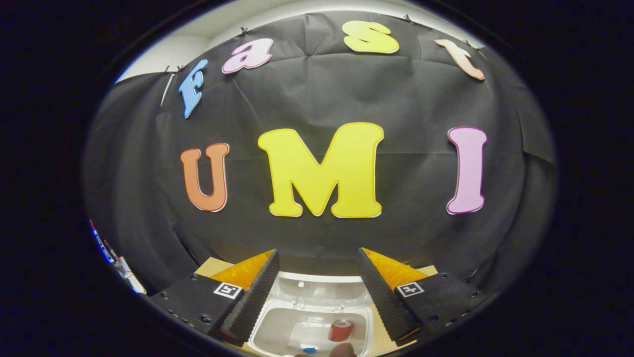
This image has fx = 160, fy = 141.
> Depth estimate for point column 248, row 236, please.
50.5 centimetres.
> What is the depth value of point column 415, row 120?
Its depth is about 34.2 centimetres.
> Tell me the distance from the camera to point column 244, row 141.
Its depth is about 44.1 centimetres.
